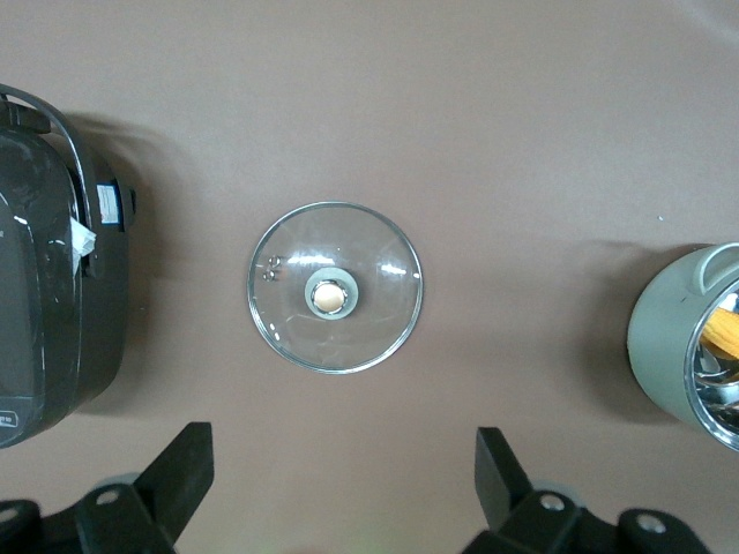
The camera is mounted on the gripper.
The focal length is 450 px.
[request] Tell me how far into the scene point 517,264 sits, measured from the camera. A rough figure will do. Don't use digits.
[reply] Sixty-two centimetres.
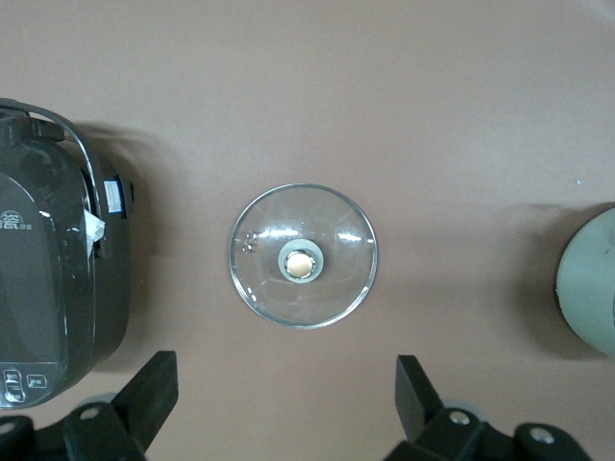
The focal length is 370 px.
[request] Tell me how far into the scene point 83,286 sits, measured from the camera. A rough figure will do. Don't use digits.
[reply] Forty-six centimetres.
